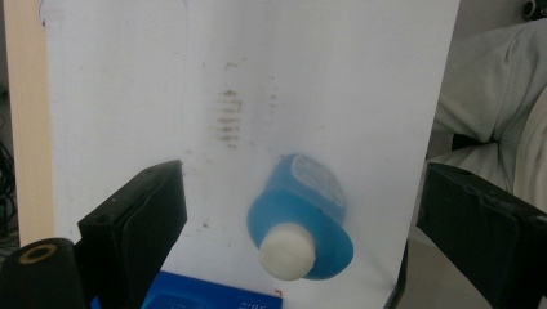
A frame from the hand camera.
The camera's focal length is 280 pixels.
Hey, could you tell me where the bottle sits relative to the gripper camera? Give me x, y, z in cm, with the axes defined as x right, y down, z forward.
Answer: (1.6, 3.8, 18.2)
